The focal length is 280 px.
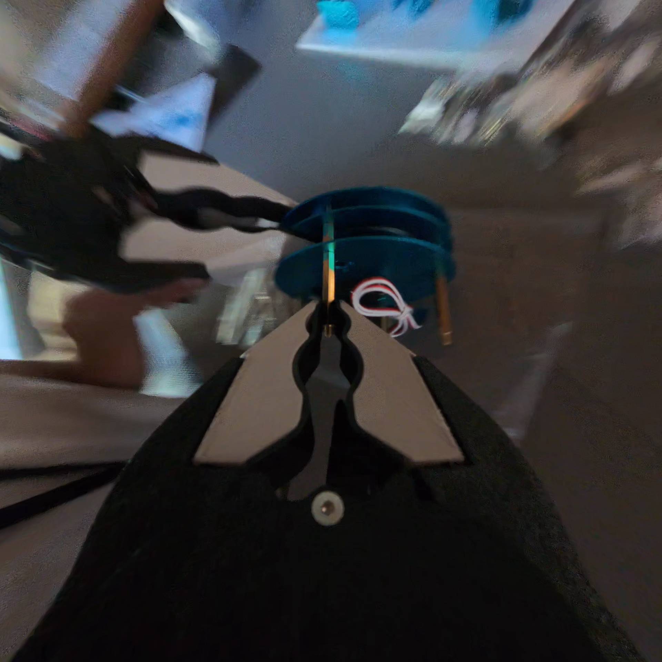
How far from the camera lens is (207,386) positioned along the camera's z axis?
0.083 m

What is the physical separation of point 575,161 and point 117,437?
0.437 m

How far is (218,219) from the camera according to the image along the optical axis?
0.182m

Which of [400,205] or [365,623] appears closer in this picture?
[365,623]

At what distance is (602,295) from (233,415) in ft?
0.773

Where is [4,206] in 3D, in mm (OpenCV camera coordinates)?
(-159, -61, 135)

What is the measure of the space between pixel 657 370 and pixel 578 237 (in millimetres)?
97

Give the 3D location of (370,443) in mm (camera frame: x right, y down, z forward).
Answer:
(10, 27, 68)

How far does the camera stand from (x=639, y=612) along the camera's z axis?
0.141 m

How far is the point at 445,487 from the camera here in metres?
0.058

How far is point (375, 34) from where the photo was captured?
33.6 centimetres

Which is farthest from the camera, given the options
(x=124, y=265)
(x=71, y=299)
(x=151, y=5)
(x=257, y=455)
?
(x=151, y=5)

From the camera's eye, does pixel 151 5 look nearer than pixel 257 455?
No

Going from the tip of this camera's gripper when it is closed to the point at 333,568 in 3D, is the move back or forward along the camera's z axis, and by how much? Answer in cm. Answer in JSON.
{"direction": "back", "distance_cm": 10.8}

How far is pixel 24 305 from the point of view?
2.452 ft

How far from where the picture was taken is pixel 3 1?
1.765m

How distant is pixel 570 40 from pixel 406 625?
39.8cm

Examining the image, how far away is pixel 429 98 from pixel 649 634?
0.414m

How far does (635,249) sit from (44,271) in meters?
0.343

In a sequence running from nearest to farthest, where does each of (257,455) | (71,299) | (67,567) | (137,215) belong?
(257,455)
(137,215)
(67,567)
(71,299)

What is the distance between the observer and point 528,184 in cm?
22.1

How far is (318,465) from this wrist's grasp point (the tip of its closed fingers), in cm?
15.6

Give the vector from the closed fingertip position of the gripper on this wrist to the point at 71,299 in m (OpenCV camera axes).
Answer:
(-0.203, -0.010, 0.065)

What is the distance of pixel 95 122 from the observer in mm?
830

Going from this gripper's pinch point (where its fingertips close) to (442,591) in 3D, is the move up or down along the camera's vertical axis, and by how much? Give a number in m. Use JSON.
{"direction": "down", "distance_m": 0.054}

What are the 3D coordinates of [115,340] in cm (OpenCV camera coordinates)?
(-20.4, 0.9, 26.3)
